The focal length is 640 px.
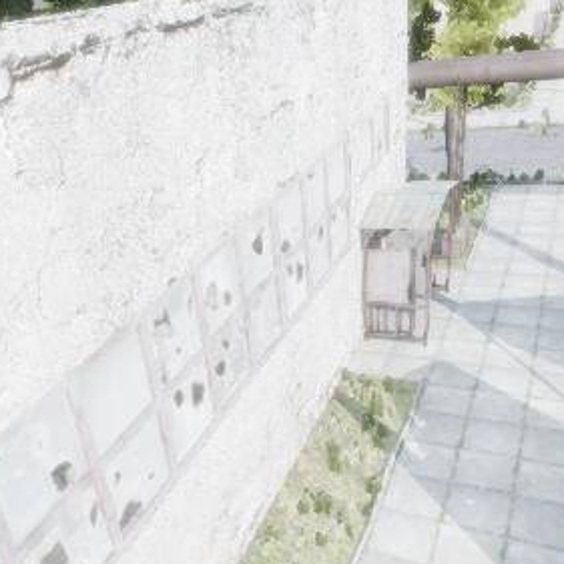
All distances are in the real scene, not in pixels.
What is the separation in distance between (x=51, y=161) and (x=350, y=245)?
31.9 feet

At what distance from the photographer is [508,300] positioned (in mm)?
17503

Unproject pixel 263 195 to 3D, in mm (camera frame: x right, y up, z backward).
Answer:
(-323, 1259, -9917)

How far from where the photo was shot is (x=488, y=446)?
12301 millimetres

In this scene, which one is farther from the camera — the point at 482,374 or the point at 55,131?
the point at 482,374

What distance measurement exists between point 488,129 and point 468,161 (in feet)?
17.9

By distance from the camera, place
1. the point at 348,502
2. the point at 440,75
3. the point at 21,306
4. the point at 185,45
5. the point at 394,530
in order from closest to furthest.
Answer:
the point at 21,306
the point at 185,45
the point at 394,530
the point at 348,502
the point at 440,75

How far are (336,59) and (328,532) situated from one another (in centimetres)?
846

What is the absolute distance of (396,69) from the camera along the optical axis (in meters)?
16.9

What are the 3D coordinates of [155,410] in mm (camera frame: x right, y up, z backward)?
(-1530, -1550, -7453)

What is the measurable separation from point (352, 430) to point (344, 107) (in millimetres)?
6388

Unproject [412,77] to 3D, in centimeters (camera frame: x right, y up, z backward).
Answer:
(338, 540, -1861)

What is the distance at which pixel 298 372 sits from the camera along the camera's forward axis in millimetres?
11997

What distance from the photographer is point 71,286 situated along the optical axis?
19.2 ft

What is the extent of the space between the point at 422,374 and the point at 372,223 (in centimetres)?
354

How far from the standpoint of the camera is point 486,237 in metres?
21.4

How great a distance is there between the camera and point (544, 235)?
21.1 meters

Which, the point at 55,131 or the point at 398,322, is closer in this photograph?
the point at 55,131

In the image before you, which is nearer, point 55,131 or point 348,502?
point 55,131

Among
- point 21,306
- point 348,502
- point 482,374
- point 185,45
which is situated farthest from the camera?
point 482,374

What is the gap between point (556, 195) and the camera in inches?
953

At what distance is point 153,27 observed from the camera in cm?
692

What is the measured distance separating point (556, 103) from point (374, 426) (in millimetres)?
29374
